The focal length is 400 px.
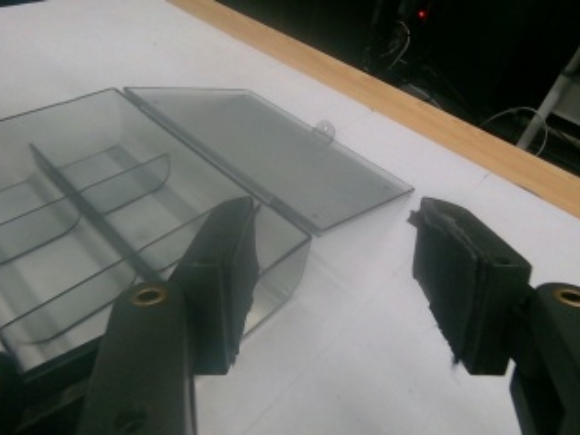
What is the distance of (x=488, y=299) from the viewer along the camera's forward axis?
0.071 metres

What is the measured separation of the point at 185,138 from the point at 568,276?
25.6 centimetres

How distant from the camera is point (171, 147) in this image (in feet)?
0.813

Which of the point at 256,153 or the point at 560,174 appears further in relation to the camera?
the point at 560,174

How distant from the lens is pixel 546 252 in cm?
25.9

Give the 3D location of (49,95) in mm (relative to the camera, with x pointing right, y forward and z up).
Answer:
(-202, 337, 103)

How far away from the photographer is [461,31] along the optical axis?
5.219ft

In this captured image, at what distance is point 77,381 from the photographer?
0.062 m

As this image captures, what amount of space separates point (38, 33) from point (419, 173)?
0.410 metres

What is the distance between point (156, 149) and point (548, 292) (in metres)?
0.244

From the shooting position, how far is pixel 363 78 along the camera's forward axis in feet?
1.506

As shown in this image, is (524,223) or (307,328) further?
(524,223)

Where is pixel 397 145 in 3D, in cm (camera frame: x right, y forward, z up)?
(9.2, 33.3, 6.1)

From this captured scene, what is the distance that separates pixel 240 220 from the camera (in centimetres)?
8.6

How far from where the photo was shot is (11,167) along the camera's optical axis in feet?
0.821

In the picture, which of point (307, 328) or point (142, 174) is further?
point (142, 174)

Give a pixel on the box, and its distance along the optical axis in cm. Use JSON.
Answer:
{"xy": [57, 227], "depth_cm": 23.4}

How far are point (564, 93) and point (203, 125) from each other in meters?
1.452
